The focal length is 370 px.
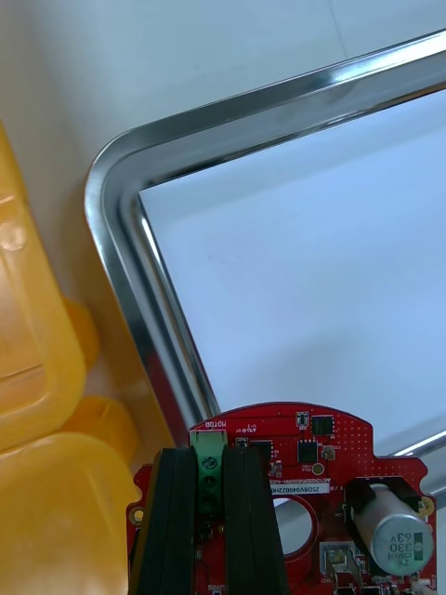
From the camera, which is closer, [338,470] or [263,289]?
[338,470]

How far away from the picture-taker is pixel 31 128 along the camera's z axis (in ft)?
0.668

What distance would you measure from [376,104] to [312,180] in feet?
0.205

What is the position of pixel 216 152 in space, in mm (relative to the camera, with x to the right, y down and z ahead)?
(1, -77, 205)

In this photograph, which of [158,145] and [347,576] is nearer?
[347,576]

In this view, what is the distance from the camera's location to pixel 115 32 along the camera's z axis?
8.11 inches

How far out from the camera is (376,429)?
9.25 inches

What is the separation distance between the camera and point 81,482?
0.150m

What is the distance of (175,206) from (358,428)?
0.149 m

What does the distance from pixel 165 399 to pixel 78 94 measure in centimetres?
17.6

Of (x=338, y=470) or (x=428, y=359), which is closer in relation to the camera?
(x=338, y=470)

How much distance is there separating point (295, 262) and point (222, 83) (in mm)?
115

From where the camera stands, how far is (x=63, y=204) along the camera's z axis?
0.682ft

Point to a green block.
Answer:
(209,464)

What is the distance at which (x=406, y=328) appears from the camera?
23.4cm

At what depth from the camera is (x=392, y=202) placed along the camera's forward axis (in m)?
0.228

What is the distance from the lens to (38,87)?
0.203 metres

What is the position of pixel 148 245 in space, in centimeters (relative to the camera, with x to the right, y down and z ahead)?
(-3.8, -2.5, 21.0)
